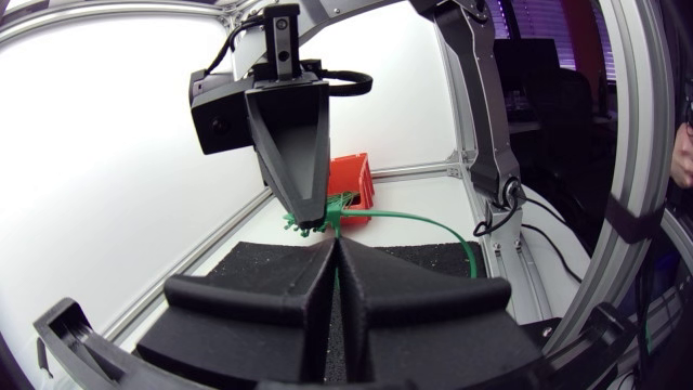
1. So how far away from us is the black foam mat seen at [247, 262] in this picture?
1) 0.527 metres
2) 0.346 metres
1
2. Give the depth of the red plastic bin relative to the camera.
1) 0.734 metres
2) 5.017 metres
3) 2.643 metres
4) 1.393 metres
1
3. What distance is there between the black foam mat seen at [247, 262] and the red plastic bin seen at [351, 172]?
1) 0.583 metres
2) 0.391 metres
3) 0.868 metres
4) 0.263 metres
2
